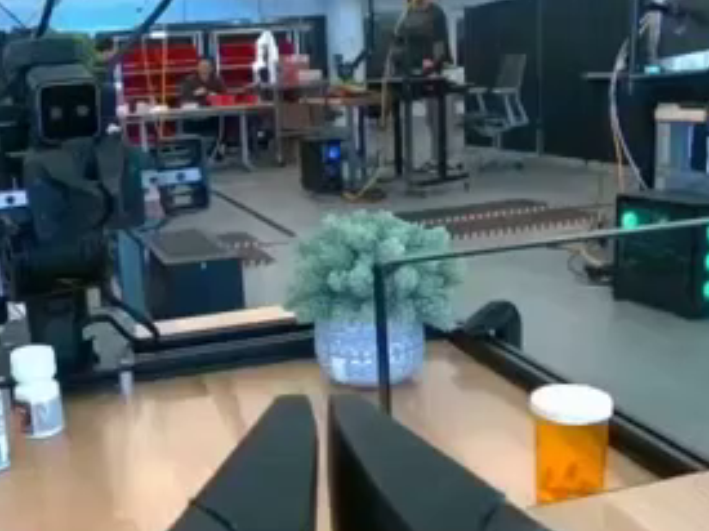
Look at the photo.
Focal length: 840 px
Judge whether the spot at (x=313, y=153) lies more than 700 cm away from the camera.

no

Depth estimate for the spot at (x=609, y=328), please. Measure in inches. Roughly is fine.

146 in

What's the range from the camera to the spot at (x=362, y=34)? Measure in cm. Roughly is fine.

552 cm

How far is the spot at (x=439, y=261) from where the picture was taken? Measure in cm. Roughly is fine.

69 cm

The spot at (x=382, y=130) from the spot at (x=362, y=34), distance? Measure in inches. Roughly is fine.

25 in

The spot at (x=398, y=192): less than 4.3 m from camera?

no

